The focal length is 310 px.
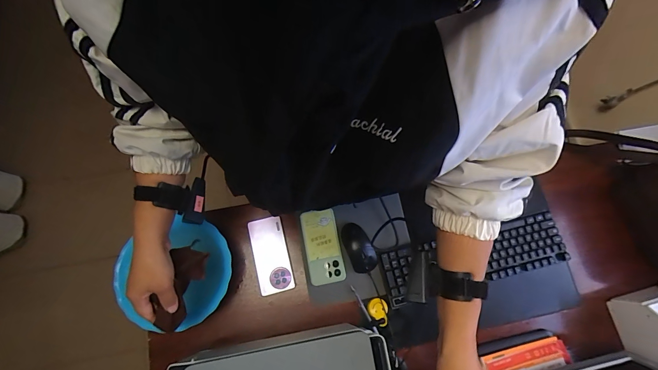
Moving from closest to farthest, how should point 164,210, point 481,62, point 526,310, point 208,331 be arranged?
point 481,62, point 164,210, point 208,331, point 526,310

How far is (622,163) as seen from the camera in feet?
2.520

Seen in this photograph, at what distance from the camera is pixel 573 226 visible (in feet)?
2.758

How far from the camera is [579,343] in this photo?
27.48 inches

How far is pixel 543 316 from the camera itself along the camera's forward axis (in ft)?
2.342

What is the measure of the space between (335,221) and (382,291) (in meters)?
0.187

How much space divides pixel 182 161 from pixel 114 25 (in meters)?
0.247

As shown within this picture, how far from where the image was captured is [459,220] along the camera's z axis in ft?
1.278

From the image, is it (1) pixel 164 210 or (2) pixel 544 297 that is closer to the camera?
(1) pixel 164 210

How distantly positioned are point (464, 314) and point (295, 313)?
39.2 cm

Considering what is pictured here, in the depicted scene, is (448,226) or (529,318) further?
(529,318)

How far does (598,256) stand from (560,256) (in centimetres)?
16.0

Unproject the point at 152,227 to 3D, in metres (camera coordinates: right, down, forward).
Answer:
(-0.244, 0.058, 0.428)

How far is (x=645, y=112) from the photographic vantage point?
2.906ft

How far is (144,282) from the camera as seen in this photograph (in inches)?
17.05

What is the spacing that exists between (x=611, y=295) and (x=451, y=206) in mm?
668

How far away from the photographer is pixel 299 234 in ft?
2.340

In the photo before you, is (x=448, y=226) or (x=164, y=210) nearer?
(x=448, y=226)

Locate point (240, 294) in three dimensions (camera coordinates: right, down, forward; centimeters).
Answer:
(-19.6, 24.0, 68.4)

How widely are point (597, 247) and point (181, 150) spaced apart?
3.201 feet

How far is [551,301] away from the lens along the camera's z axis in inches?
28.48

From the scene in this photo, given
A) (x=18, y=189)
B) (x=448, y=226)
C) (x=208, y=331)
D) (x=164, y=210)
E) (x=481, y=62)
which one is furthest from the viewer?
(x=18, y=189)

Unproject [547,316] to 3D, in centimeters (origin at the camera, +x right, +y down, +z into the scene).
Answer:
(50.3, 30.3, 71.4)
